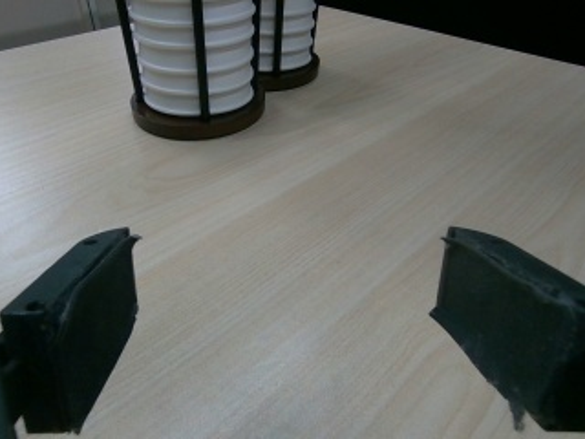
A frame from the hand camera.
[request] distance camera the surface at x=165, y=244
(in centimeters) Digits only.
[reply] 20.4
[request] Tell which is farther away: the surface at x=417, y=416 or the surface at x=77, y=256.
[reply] surface at x=417, y=416
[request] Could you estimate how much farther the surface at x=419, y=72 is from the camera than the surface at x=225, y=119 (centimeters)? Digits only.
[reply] 11.7
